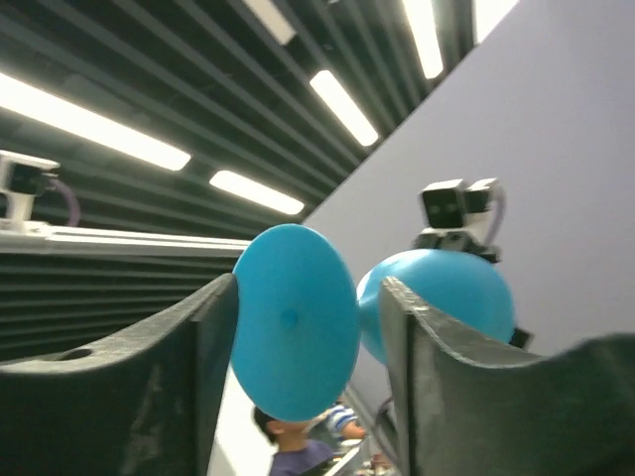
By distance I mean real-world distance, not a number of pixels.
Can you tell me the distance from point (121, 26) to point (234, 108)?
79.4 cm

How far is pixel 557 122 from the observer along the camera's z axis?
0.75 metres

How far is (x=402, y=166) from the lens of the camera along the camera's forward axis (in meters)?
0.89

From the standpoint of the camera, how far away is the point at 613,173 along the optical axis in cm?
70.1

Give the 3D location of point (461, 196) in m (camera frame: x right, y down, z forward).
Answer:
(0.128, -0.036, 0.364)

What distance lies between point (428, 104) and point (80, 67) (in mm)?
1458

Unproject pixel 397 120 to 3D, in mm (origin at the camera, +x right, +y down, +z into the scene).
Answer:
(682, -1082, 3672)

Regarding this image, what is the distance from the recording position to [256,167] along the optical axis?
292.1 centimetres

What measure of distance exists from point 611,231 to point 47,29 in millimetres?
1921

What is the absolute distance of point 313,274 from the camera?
0.14 m

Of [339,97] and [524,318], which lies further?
[339,97]

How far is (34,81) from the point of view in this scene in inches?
62.60

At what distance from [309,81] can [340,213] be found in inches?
70.41

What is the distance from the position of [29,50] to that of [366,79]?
2.09 metres

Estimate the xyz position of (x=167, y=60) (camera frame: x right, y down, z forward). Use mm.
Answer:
(-760, -839, 1862)

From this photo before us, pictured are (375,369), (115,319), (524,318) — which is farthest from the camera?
(115,319)

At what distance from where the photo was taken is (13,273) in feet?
7.43

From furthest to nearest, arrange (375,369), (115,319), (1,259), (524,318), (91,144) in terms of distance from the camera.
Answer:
(115,319), (1,259), (91,144), (375,369), (524,318)

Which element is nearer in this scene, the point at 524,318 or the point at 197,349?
the point at 197,349

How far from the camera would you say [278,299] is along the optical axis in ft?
0.49

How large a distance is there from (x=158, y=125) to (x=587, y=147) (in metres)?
1.98

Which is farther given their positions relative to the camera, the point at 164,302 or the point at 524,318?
the point at 164,302

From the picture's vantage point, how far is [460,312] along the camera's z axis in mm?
221
